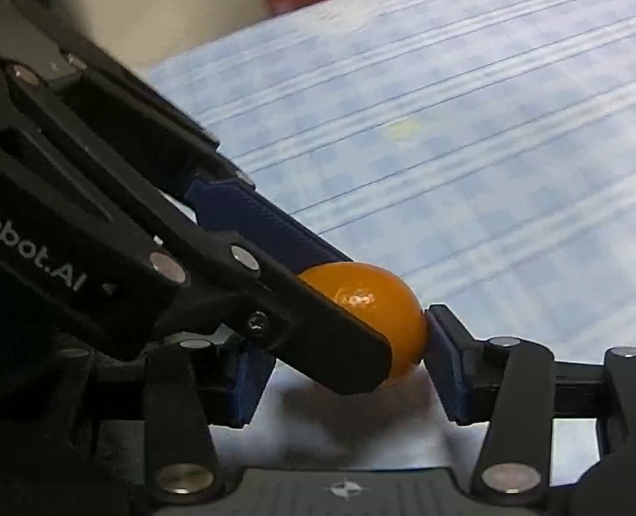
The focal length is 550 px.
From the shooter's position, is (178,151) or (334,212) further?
(334,212)

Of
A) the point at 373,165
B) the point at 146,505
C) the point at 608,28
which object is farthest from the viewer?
the point at 608,28

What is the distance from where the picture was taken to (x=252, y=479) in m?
0.06

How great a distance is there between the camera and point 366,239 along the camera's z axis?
21.2 cm

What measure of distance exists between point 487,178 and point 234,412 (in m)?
0.16

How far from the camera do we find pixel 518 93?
24.5cm

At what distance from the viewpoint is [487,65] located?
10.36 inches

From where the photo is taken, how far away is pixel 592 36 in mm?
261

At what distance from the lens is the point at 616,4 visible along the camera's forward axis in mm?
278

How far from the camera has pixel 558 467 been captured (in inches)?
5.62

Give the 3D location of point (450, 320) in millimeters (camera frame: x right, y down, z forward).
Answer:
(30, 15, 125)

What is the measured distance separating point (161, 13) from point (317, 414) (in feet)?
2.88

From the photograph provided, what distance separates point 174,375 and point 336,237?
5.38 inches

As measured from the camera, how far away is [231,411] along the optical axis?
94 millimetres

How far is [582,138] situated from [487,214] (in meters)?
0.06

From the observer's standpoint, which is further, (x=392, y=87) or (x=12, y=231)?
(x=392, y=87)

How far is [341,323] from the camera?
114 mm

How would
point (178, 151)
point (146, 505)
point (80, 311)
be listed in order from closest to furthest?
point (146, 505), point (80, 311), point (178, 151)

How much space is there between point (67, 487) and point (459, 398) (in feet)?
0.23

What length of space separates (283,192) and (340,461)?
0.396 ft

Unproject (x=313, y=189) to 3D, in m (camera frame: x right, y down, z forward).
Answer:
(-0.002, -0.029, 0.236)

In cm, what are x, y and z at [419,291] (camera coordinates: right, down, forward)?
(3.5, 1.2, 19.3)

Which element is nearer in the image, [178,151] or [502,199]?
[178,151]
